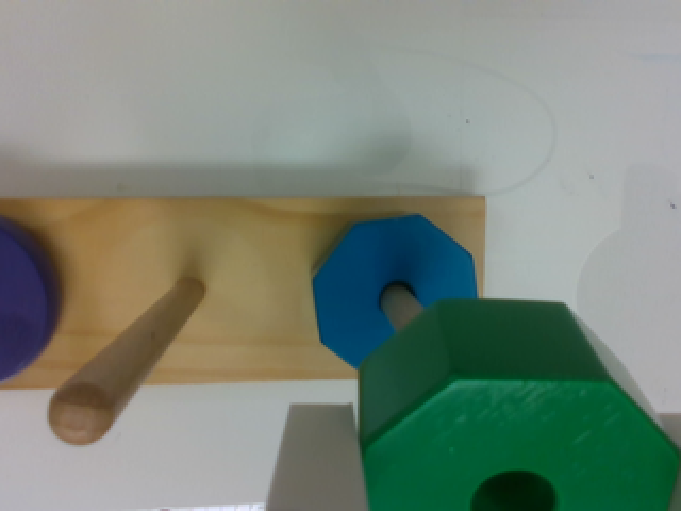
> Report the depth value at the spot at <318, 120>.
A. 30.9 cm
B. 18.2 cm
A
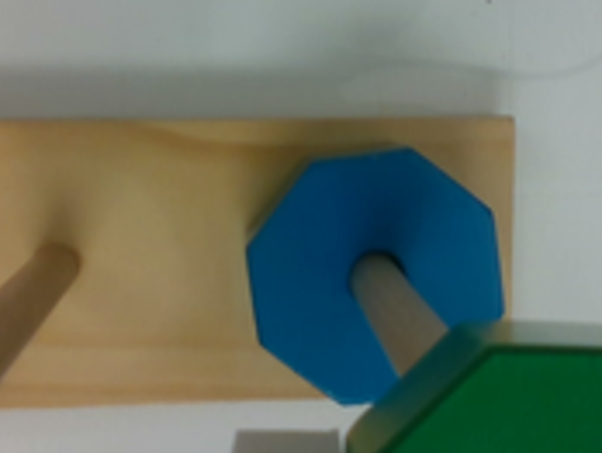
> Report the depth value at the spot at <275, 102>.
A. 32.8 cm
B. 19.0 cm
A
